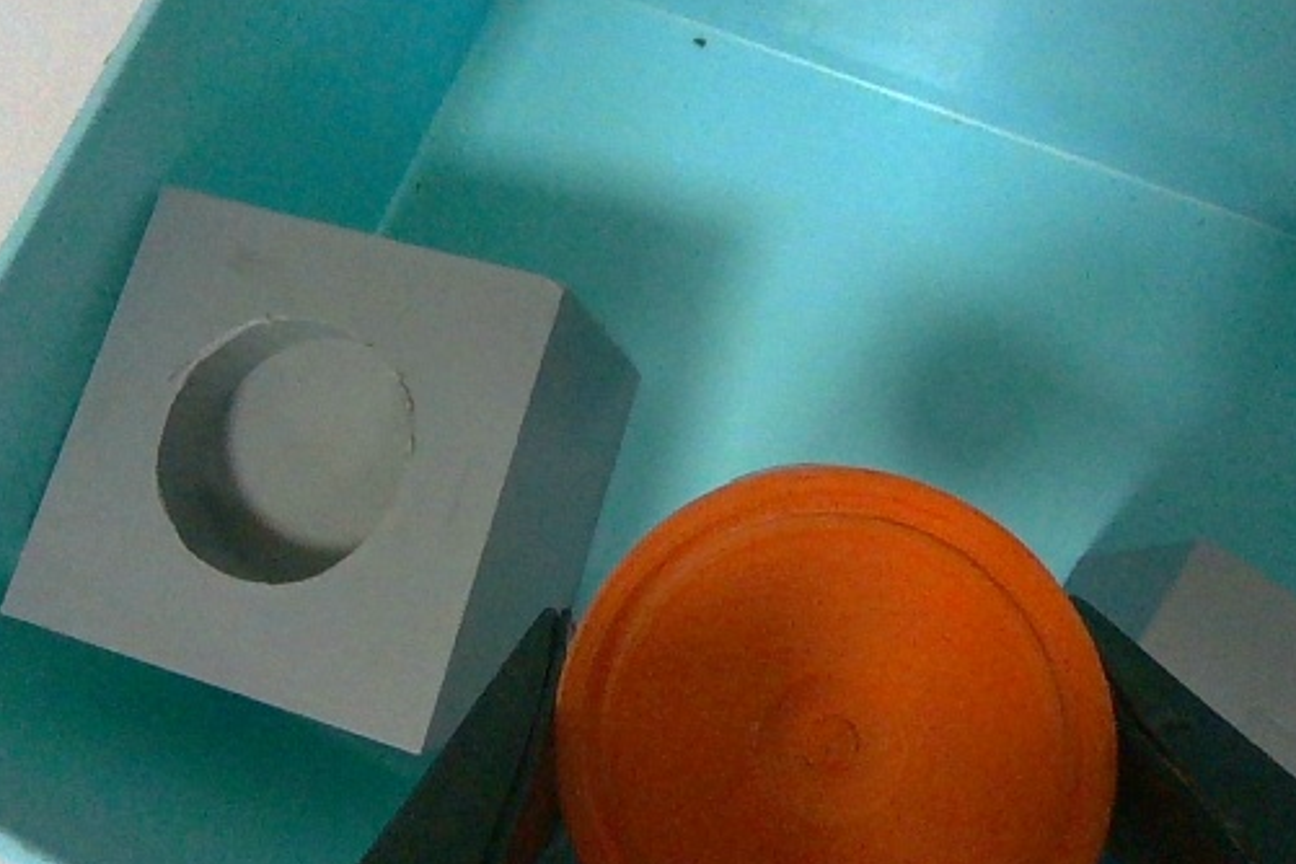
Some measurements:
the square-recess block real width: 5 inches.
